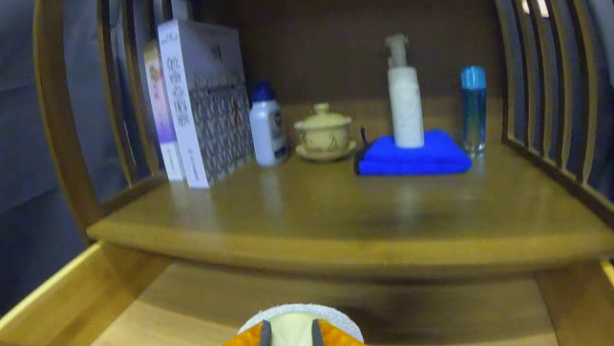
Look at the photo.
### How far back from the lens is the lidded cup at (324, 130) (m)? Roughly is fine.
The depth is 0.40 m.

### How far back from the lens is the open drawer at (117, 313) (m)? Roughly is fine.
The depth is 0.29 m.

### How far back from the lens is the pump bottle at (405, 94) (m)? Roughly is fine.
The depth is 0.40 m.

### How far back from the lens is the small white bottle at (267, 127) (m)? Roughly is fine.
The depth is 0.41 m.

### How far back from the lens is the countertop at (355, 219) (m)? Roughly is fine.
The depth is 0.26 m.

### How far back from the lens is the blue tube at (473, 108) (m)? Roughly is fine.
The depth is 0.38 m.

